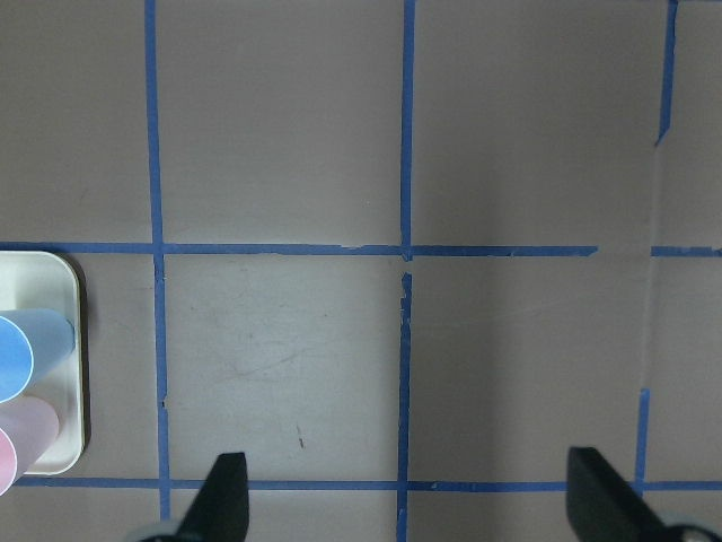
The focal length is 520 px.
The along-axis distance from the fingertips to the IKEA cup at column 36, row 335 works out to 28.2 centimetres.
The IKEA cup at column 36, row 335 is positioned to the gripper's left.
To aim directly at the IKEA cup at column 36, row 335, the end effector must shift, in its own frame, down.
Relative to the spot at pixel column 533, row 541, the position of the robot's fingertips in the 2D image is higher.
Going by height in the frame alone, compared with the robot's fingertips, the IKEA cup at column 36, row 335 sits higher.
